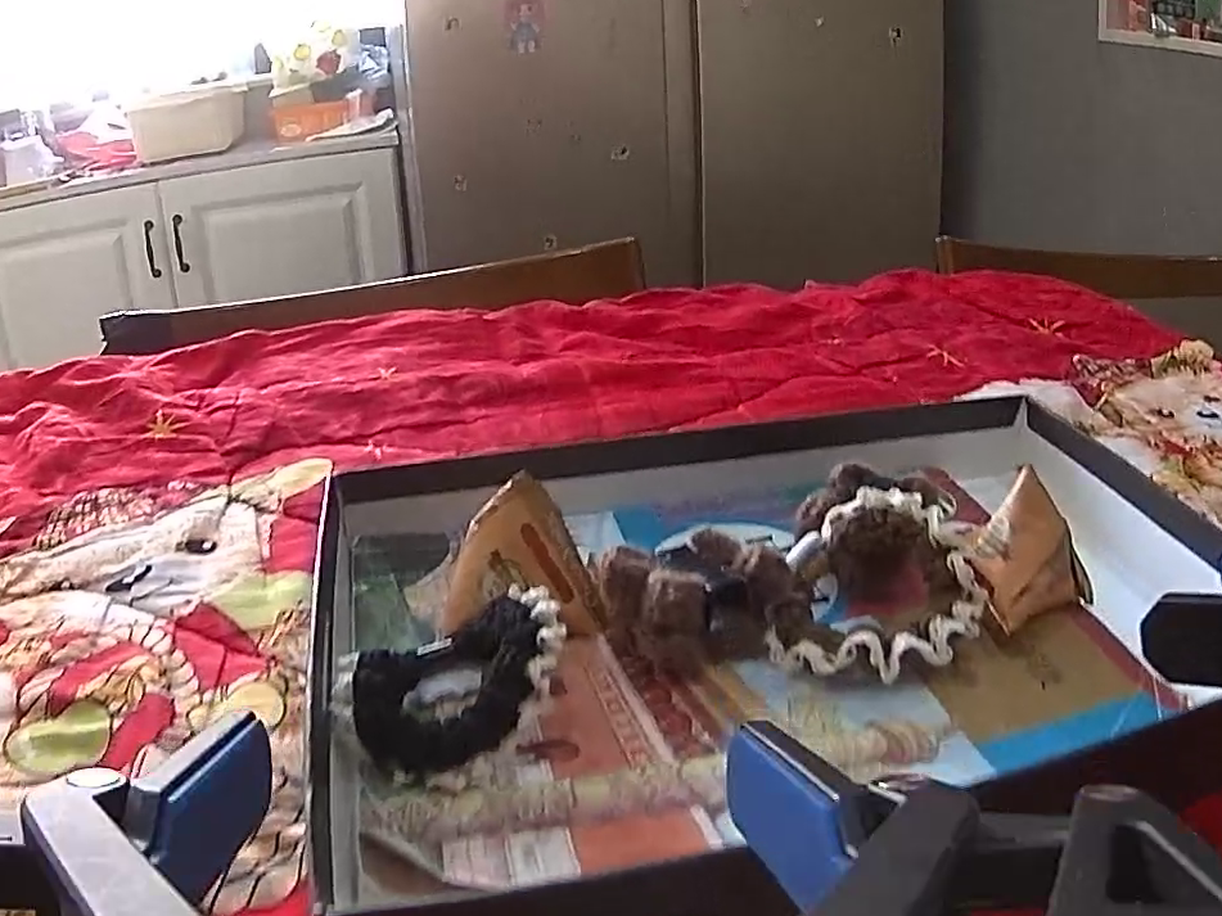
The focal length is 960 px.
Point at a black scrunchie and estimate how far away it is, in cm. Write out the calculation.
Position in the image: (407, 740)
Opposite edges: (356, 730), (532, 660)
Size in pixels = sqrt((532 - 356)^2 + (730 - 660)^2) = 189 px
Actual size ≈ 5.3 cm
Depth = focal length * actual size / size in pixels = 960 * 5.3 / 189 = 26.9 cm
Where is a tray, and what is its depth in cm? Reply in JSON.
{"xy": [1178, 740], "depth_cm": 20.7}
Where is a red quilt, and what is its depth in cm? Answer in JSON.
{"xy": [929, 341], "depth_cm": 57.9}
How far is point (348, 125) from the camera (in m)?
1.773
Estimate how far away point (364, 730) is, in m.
0.259
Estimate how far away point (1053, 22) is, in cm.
119.2
